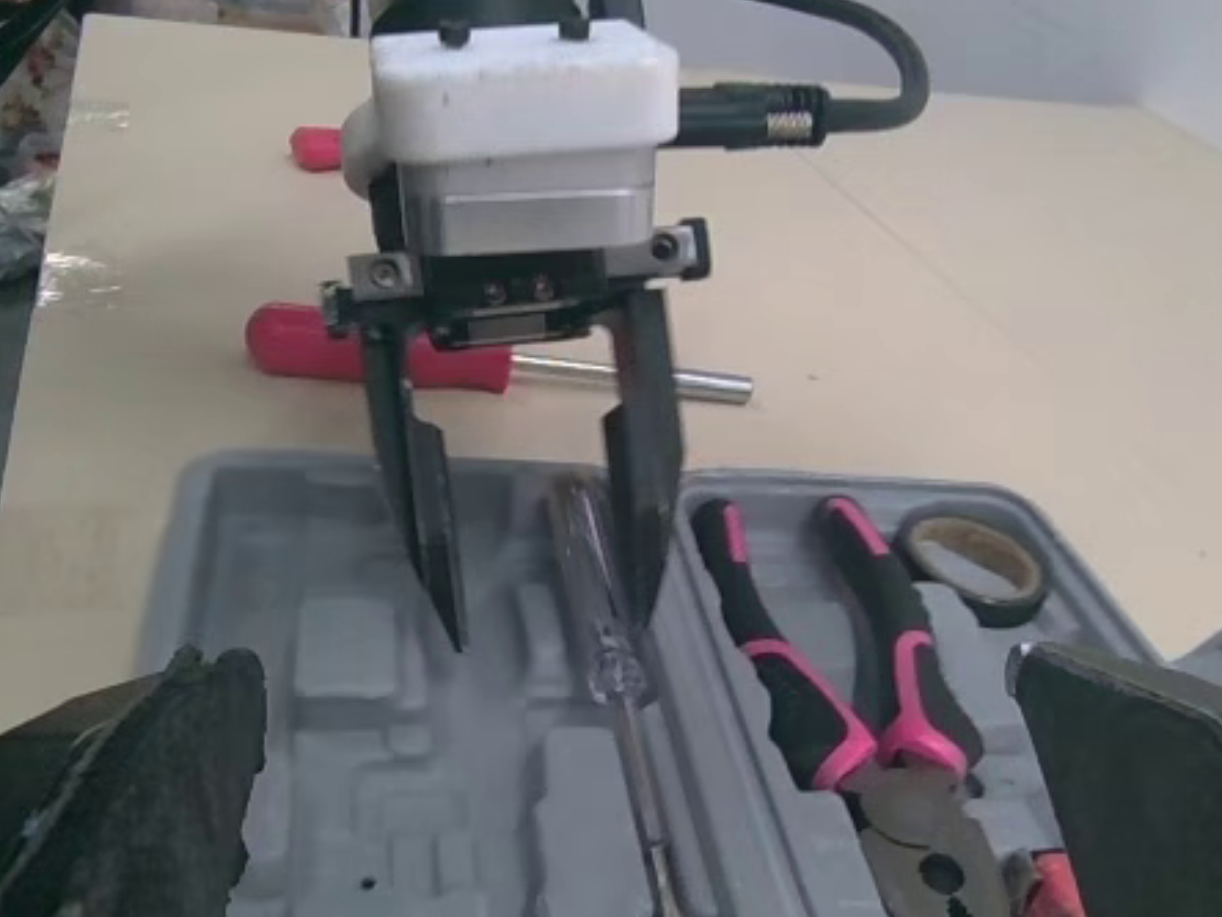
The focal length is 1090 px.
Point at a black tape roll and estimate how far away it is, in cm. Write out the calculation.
Position in the image: (939, 538)
Opposite edges: (911, 516), (1038, 607)
Size in pixels = sqrt((1038 - 911)^2 + (607 - 516)^2) = 156 px
Real size ≈ 4.4 cm
Depth = focal length * real size / size in pixels = 1090 * 4.4 / 156 = 30.7 cm
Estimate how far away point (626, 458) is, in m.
0.231
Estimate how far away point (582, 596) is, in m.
0.268
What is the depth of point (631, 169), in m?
0.167
